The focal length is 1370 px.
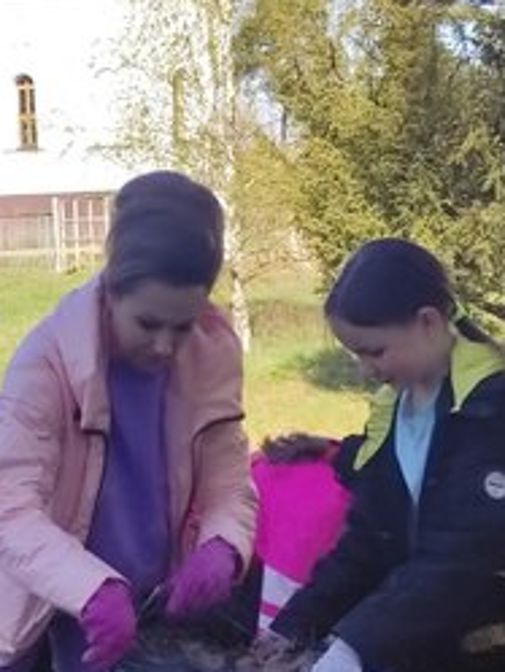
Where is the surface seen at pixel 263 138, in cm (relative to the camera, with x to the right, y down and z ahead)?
(9, -179, 1287)

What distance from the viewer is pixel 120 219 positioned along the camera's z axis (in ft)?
6.80

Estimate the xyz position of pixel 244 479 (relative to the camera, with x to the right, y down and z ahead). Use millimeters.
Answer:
(-13, 244, 2335)

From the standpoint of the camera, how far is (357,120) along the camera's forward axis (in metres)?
11.1

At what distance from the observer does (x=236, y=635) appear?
8.68 feet

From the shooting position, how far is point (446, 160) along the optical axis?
35.3ft

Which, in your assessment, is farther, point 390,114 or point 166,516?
point 390,114

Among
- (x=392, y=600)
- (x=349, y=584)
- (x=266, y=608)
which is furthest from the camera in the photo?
(x=266, y=608)

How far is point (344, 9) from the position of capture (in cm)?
1187

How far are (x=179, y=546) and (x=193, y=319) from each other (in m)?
0.44

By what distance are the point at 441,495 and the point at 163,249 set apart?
0.53 metres

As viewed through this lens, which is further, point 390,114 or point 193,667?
point 390,114

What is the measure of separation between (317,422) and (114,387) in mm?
7943

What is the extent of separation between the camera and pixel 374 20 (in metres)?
11.2

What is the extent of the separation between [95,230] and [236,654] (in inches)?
1061

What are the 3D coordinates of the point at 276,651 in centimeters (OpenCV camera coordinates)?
(5, 60, 258)

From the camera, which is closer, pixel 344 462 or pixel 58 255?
pixel 344 462

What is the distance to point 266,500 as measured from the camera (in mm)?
3483

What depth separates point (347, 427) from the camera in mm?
9743

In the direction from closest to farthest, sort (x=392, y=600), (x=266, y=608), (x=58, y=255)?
(x=392, y=600) < (x=266, y=608) < (x=58, y=255)

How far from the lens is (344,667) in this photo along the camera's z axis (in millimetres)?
1817

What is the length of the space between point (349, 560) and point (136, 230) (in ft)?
2.08

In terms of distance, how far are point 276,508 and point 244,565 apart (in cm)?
119
